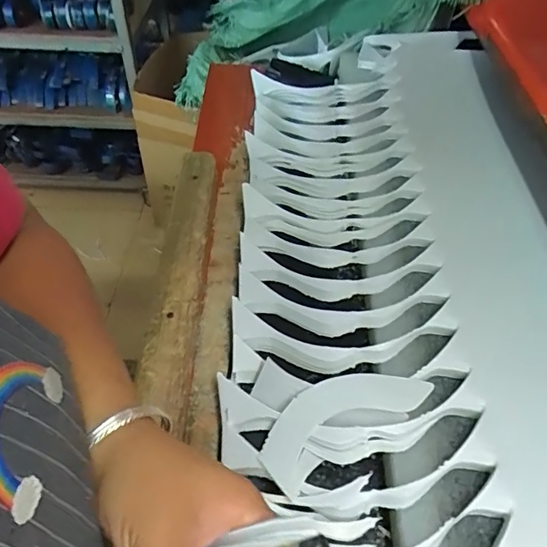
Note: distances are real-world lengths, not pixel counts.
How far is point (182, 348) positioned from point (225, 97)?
44.7cm

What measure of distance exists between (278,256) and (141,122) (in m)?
1.177

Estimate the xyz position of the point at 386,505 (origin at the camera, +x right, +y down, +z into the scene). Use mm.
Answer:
(83, 170, 347)

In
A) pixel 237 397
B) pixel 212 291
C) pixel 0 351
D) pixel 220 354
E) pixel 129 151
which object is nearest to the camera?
pixel 0 351

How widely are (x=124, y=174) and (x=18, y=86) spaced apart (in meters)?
0.445

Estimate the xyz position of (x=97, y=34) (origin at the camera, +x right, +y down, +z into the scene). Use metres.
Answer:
(-0.518, -0.700, 1.403)

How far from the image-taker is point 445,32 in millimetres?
757

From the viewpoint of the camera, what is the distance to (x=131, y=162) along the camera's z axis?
184.0cm

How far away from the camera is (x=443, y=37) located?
30.17 inches

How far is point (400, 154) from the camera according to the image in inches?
24.32

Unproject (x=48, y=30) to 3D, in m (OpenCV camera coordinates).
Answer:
(-0.670, -0.724, 1.424)

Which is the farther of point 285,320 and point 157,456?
point 285,320

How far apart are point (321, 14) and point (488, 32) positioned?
1.133ft

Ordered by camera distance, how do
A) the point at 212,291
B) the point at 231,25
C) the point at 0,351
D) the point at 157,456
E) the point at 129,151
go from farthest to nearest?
the point at 129,151 → the point at 231,25 → the point at 212,291 → the point at 157,456 → the point at 0,351

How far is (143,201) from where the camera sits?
188.0 cm

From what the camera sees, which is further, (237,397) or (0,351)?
(237,397)

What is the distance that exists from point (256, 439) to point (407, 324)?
0.178 meters

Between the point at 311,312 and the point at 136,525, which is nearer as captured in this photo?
the point at 136,525

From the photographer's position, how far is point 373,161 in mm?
612

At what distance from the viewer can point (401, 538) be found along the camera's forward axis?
32.8 centimetres

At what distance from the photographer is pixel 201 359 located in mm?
442

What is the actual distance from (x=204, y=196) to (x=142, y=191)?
4.697 ft

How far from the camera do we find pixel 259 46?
912 mm
